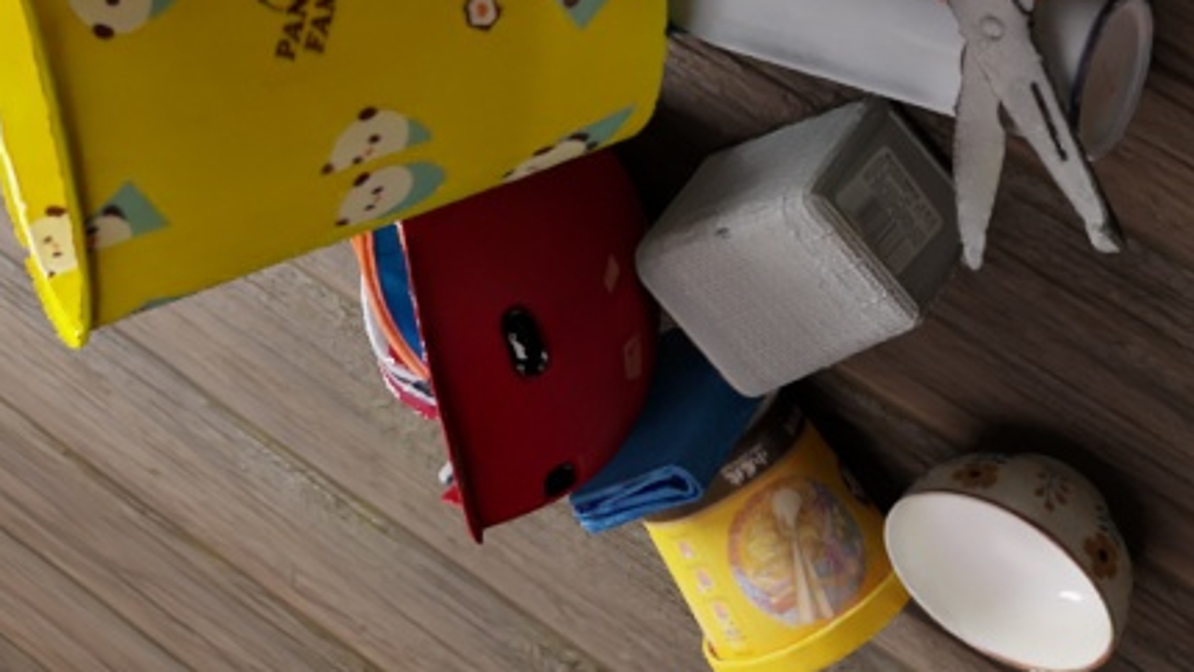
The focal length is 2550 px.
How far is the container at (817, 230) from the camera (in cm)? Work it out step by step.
Endpoints: (659, 307), (950, 180)
True span ≈ 14.0 cm
Span in the image = √((950 - 659)² + (307 - 180)²) = 318 px
Distance = focal length · true span / span in the image = 2550 · 14.0 / 318 = 112.3 cm
